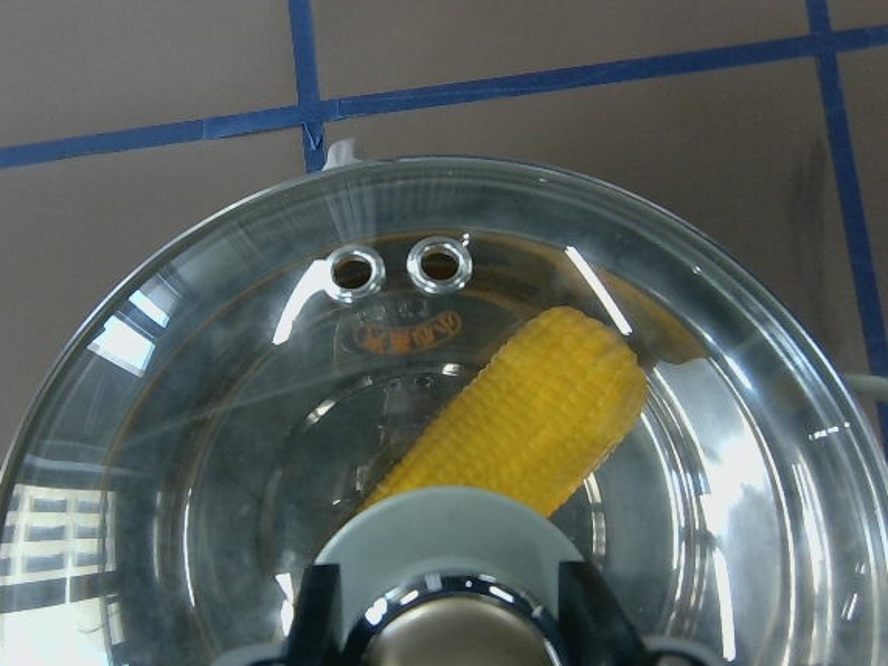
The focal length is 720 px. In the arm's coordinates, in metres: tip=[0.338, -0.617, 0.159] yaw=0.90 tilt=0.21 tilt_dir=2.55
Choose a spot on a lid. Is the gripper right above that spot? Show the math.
Lid: at (216, 418)
Spot straight below the gripper: (449, 601)
Gap right in the image ≈ -0.079 m
Gap up in the image ≈ 0.041 m
Image right, in the arm's axes = (cos(yaw), sin(yaw)) = (cos(0.90), sin(0.90)) = (0.622, 0.783)
Image up, in the arm's axes = (-sin(yaw), cos(yaw)) = (-0.783, 0.622)
Move = gap right × image right + gap up × image up = -0.079 × (0.622, 0.783) + 0.041 × (-0.783, 0.622) = (-0.081, -0.036) m
New position = tip + move = (0.338, -0.617) + (-0.081, -0.036) = (0.257, -0.653) m
Distance to move = √((-0.081)² + (-0.036)²) = 0.089 m
Lined up (within 0.02 m)? 0.089 ≥ 0.02, so no
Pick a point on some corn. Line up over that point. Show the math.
Corn: at (558, 395)
Spot straight below the gripper: (449, 601)
Gap right in the image ≈ 0.039 m
Gap up in the image ≈ 0.047 m
Image right, in the arm's axes = (cos(yaw), sin(yaw)) = (cos(0.90), sin(0.90)) = (0.622, 0.783)
Image up, in the arm's axes = (-sin(yaw), cos(yaw)) = (-0.783, 0.622)
Move = gap right × image right + gap up × image up = 0.039 × (0.622, 0.783) + 0.047 × (-0.783, 0.622) = (-0.013, 0.060) m
New position = tip + move = (0.338, -0.617) + (-0.013, 0.060) = (0.325, -0.557) m
Distance to move = √((-0.013)² + 0.060²) = 0.061 m
Lined up before the move (within 0.02 m)? 0.061 ≥ 0.02, so no
